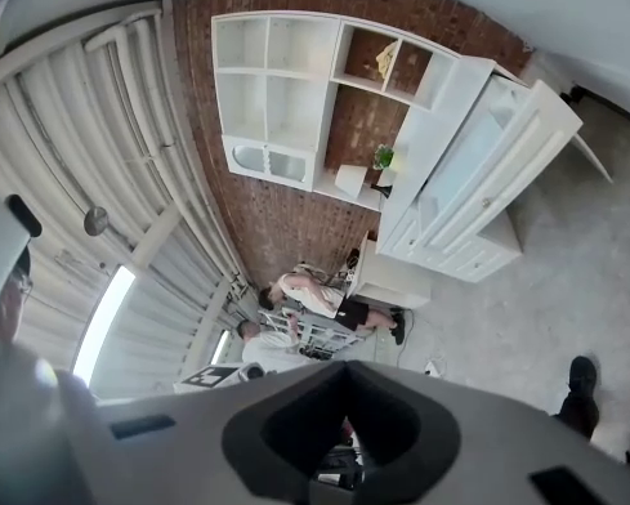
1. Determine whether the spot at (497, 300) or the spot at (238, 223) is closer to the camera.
The spot at (497, 300)
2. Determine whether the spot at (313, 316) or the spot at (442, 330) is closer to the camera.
The spot at (442, 330)
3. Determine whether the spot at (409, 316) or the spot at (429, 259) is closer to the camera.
The spot at (429, 259)
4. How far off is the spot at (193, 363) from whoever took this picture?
Around 2.81 metres
